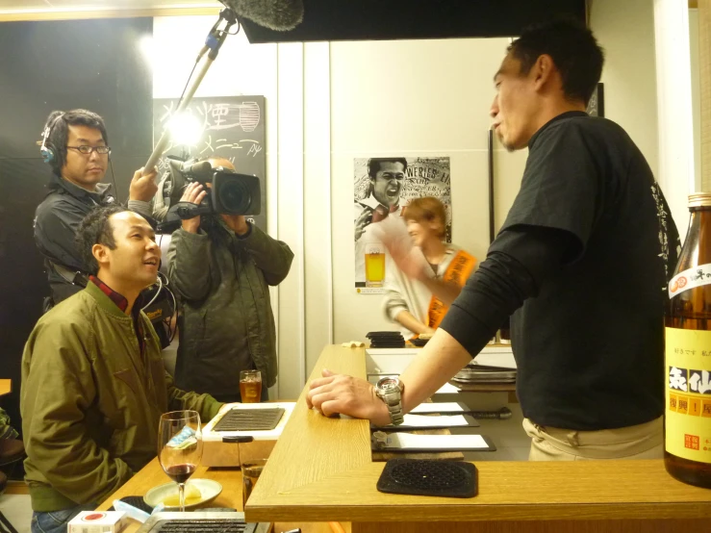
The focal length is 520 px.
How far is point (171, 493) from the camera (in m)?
1.139
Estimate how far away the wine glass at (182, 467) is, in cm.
102.1
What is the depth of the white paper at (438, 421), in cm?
126.2
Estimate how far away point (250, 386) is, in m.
1.781
